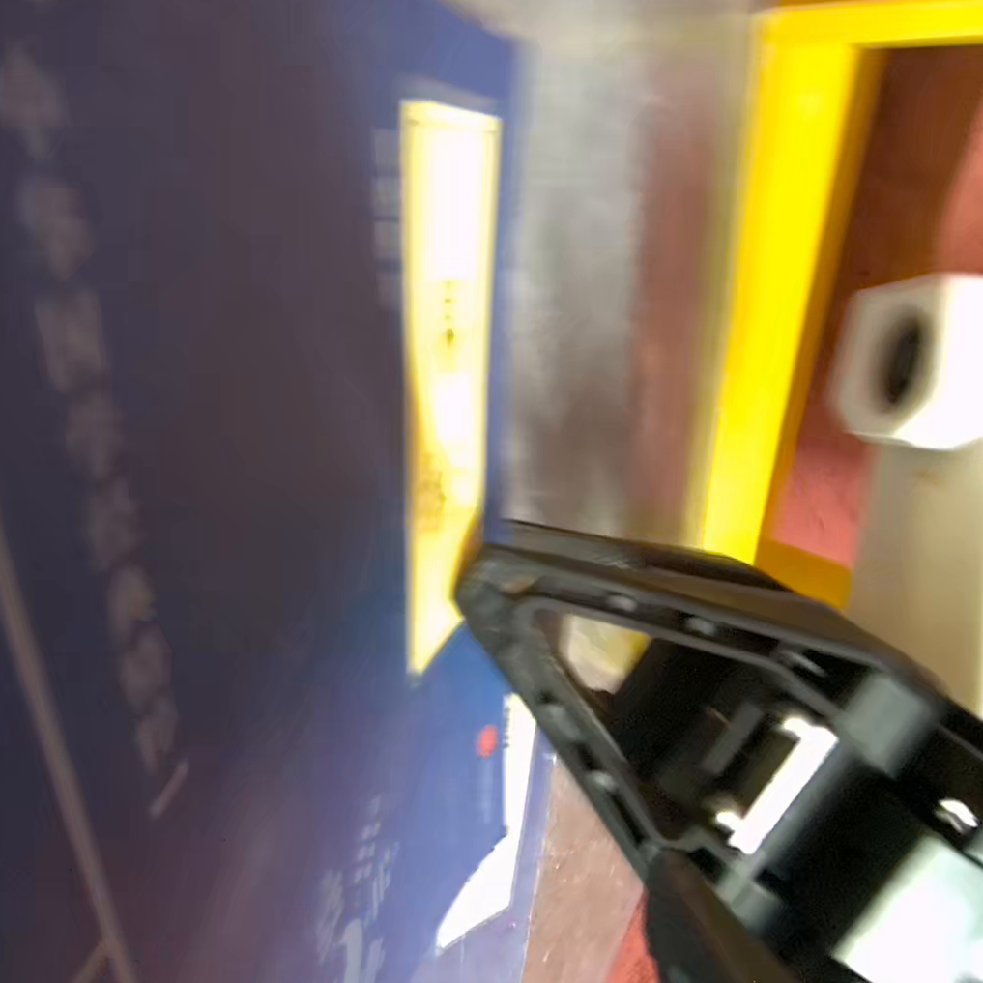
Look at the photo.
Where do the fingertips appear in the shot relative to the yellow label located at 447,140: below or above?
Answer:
In the shot, the fingertips are below the yellow label located at 447,140.
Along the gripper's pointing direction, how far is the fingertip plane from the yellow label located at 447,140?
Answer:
Close to 2.9 in.
